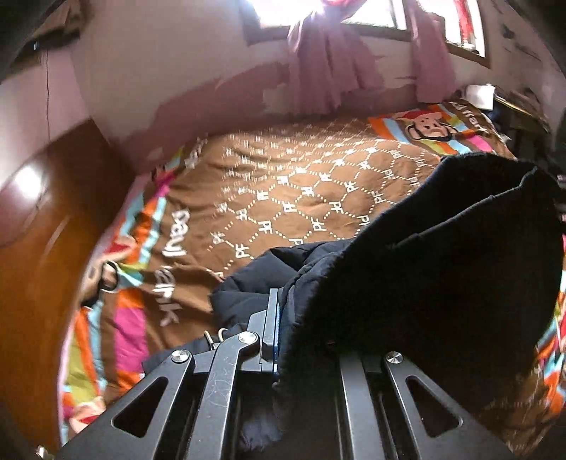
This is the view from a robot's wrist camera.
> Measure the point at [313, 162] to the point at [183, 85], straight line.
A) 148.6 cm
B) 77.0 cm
B
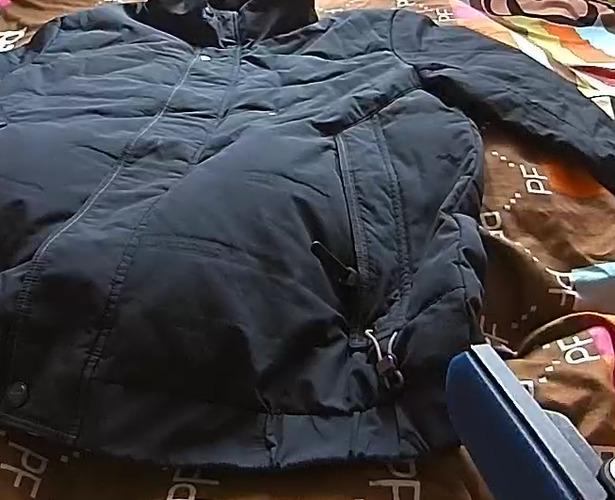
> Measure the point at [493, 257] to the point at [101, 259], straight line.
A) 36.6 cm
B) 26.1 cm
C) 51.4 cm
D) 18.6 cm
B
